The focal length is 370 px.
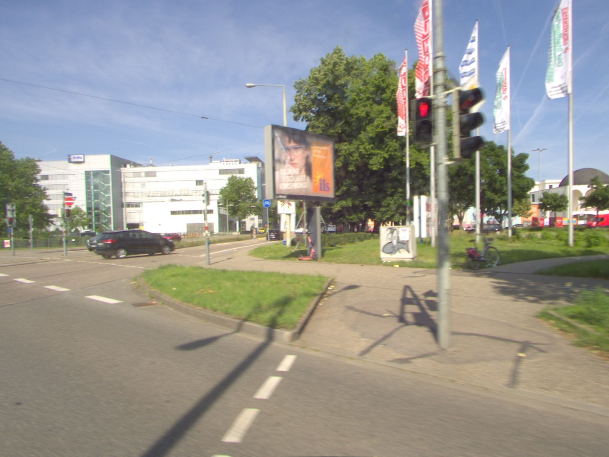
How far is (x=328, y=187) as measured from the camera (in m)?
17.1

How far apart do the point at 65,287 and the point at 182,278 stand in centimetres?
346

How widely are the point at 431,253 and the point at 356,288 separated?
7609mm

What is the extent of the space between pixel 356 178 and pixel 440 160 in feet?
152

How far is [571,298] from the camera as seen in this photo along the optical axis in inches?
278

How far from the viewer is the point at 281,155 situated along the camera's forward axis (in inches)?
595

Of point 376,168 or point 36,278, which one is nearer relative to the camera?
point 36,278

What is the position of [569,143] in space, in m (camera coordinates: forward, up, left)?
(16.49, 3.76, -12.16)

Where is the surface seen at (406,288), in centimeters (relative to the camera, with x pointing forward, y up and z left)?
(885, -138, -246)

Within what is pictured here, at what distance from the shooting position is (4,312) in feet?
25.4

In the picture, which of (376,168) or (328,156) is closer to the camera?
(328,156)

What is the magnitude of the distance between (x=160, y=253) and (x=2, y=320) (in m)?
17.0

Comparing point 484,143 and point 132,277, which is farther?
point 132,277

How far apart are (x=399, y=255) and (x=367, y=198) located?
100 feet

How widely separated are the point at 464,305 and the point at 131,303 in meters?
7.01

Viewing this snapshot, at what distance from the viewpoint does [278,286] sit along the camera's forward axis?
328 inches

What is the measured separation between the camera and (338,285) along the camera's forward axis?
9.36m

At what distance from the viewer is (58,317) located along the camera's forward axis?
7201 mm

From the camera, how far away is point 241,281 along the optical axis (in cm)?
910

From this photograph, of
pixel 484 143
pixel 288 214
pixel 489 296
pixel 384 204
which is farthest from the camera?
pixel 384 204

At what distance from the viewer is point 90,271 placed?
49.8 ft

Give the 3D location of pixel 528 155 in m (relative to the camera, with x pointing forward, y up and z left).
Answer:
(31.81, 6.14, -19.68)

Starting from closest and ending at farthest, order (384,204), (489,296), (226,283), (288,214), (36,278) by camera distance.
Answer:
(489,296), (226,283), (36,278), (288,214), (384,204)
